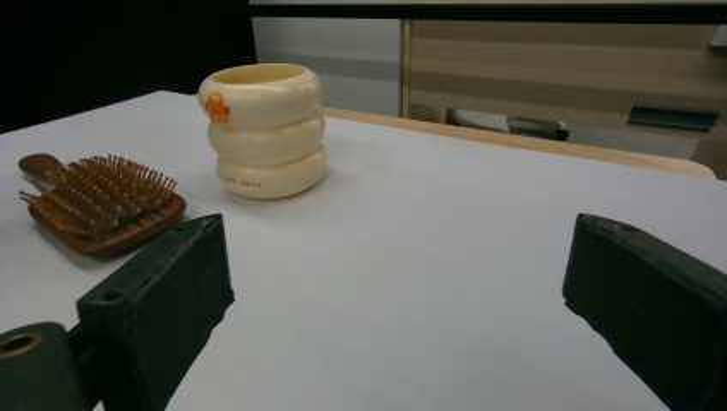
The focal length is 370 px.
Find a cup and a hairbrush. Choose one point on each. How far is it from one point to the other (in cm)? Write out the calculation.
Cup: pixel (263, 131), depth ~ 29.7 cm
Hairbrush: pixel (103, 201), depth ~ 28.2 cm
Difference across the image ~ 13.1 cm
Depth difference = 29.7 - 28.2 = 1.5 cm
Total distance = sqrt(difference across the image**2 + depth difference**2) = sqrt(13.1**2 + 1.5**2) = 13.2 cm
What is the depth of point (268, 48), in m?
1.700
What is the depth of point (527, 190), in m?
0.332
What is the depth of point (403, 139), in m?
0.447
